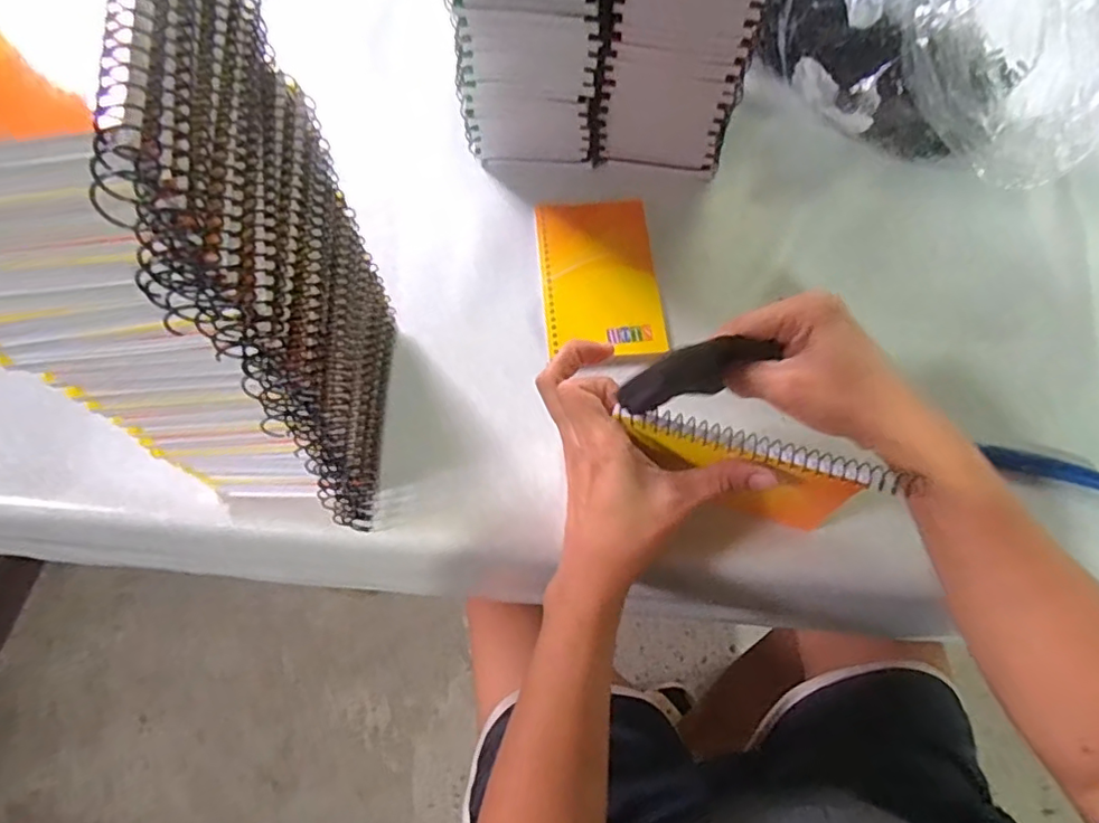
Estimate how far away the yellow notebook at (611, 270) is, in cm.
46.1
